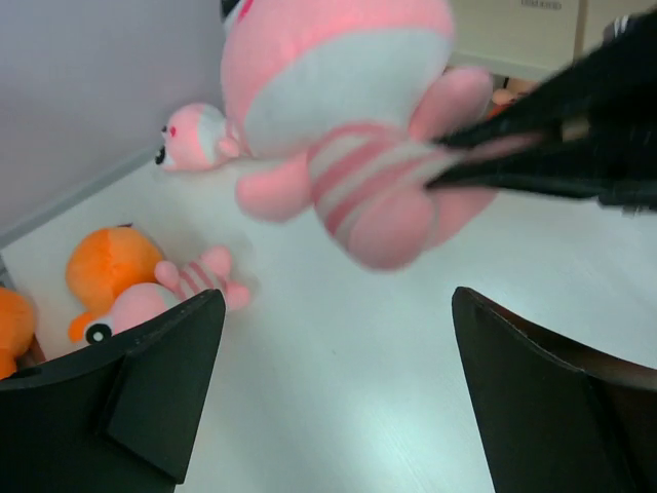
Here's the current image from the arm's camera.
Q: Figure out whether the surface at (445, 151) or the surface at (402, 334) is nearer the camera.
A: The surface at (445, 151).
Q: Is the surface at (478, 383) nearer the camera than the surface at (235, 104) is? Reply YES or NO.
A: YES.
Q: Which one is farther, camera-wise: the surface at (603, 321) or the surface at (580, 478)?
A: The surface at (603, 321).
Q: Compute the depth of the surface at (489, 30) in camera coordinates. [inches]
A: 17.1 inches.
